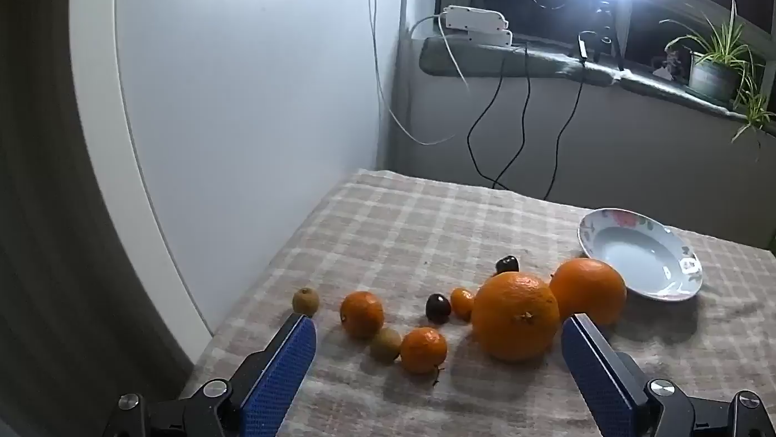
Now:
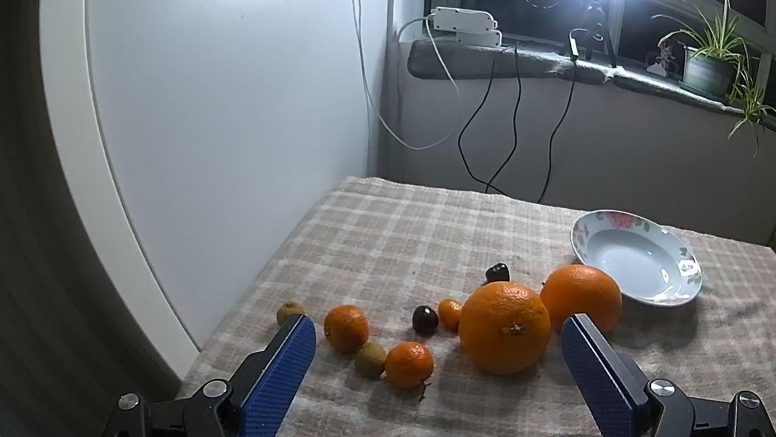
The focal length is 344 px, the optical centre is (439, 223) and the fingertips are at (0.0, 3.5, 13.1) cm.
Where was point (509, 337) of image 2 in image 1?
[520, 324]
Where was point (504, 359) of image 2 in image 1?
[515, 345]
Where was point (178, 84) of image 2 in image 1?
[201, 72]
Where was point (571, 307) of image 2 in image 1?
[577, 299]
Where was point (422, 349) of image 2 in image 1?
[437, 334]
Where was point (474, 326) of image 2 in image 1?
[487, 313]
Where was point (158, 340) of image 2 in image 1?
[171, 321]
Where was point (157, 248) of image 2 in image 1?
[177, 232]
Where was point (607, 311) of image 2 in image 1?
[611, 303]
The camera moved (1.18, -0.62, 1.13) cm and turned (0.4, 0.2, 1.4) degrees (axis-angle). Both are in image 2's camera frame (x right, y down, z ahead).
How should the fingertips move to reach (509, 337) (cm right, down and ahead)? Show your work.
Match in image 1: (520, 324)
Lens distortion: too large to triangulate
Depth by eye ≈ 23.9 cm
Right of the camera ≈ 5.1 cm
Down from the camera ≈ 8.3 cm
Offset = (right, down, depth) − fingertips = (5.1, 8.3, 23.9) − (0.0, 3.5, 13.1) = (5.1, 4.8, 10.8) cm
Between the fingers? no
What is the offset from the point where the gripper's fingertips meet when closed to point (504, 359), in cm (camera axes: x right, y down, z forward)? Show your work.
Match in image 1: (515, 345)
Lens distortion: small
Without the rotation = (515, 345) rotated by (-0.4, -0.2, -1.4) degrees = (517, 346)
Shift in x = 517 − 504 = 13 px
Pixels from centre = 517 − 439 = 78 px
Depth = (focal length × move right − pixels from centre × move ahead) ÷ shift = (344 × 1.18 − 78 × 1.13) ÷ 13 = (405.92 − 88.14) ÷ 13 = 317.78 ÷ 13 = 24.4 cm
Right of the camera ≈ 5.0 cm
Down from the camera ≈ 10.4 cm
Offset = (right, down, depth) − fingertips = (5.0, 10.4, 24.4) − (0.0, 3.5, 13.1) = (5.0, 6.9, 11.3) cm
Between the fingers? no
